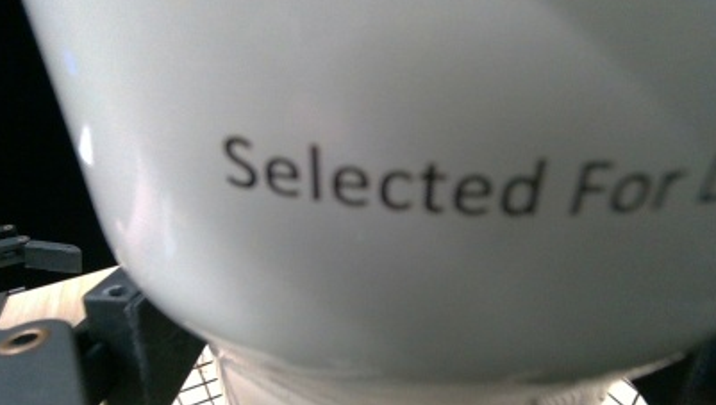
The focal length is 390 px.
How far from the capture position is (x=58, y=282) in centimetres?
42.7

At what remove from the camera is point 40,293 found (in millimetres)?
416

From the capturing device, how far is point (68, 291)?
415 millimetres

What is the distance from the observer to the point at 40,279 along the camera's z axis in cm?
42.1

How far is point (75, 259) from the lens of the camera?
32.9 cm
